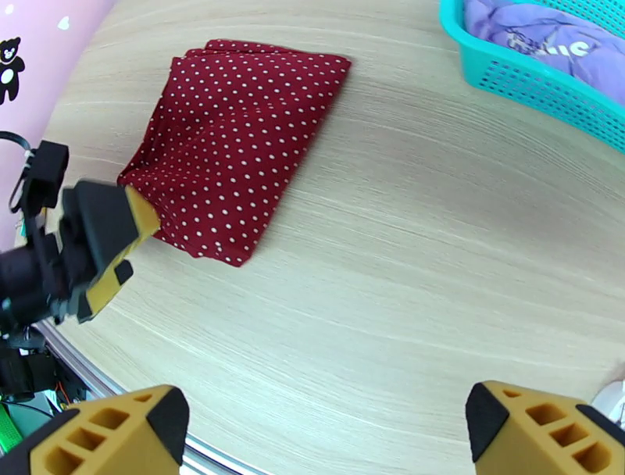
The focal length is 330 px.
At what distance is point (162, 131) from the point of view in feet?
1.111

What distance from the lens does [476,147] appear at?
0.914 ft

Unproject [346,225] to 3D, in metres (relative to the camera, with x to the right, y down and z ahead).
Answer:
(0.023, -0.019, 0.296)

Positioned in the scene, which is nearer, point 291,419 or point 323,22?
point 291,419

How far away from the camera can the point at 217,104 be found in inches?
12.61

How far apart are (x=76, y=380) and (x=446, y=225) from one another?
52.6 centimetres

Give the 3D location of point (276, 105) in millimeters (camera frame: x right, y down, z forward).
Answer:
(-45, -140, 304)

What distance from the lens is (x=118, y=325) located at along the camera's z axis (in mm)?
339

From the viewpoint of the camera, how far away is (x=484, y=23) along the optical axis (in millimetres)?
229

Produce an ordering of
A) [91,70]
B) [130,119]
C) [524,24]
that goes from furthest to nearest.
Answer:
[91,70] > [130,119] > [524,24]

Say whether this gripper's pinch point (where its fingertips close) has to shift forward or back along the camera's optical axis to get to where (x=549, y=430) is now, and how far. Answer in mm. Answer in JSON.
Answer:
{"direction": "back", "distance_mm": 36}

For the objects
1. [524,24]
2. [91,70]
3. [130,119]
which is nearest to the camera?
[524,24]

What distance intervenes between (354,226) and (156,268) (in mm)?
221

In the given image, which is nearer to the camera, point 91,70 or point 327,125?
point 327,125

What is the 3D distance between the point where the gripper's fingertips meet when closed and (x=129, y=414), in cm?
5.9

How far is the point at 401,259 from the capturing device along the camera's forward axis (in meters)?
0.284

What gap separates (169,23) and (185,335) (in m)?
0.466

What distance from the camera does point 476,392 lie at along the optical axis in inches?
3.36

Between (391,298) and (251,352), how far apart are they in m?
0.142

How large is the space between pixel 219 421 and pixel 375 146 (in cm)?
32.4

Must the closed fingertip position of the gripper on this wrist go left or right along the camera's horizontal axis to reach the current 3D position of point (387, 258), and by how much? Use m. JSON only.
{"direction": "right", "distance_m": 0.056}

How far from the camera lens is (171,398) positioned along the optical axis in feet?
0.271

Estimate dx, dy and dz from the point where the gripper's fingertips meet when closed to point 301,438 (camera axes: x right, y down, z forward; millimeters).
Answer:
(-21, 141, 194)

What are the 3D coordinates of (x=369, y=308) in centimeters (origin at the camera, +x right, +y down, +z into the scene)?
(4.3, 5.4, 28.5)

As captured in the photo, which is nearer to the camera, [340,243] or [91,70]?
[340,243]

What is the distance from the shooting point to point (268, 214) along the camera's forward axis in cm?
30.4

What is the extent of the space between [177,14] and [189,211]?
36.2cm
